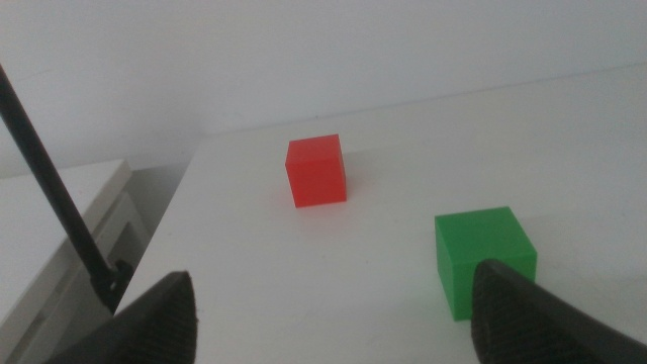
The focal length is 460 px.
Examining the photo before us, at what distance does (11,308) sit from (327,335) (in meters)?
0.263

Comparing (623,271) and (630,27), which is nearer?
(623,271)

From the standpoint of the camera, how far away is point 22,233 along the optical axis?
19.06 inches

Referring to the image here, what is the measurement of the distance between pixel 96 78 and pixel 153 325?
60.1cm

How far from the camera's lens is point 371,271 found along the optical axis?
0.356 meters

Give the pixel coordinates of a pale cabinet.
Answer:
(61,233)

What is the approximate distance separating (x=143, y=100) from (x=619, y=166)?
0.558 metres

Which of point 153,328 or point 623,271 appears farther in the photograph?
point 623,271

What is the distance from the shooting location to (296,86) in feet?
1.993

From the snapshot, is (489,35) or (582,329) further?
(489,35)

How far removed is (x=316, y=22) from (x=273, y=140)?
0.158m

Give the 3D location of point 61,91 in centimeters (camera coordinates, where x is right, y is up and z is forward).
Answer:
(-35.4, 12.3, 60.9)

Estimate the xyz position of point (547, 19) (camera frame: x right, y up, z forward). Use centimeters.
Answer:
(27.0, 20.3, 56.7)

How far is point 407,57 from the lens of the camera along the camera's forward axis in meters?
0.588

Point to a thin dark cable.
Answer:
(56, 192)

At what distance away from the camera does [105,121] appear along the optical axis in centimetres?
63.2

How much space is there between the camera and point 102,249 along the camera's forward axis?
1.708 ft

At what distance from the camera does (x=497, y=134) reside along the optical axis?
0.509 metres

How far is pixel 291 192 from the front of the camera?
1.576 feet
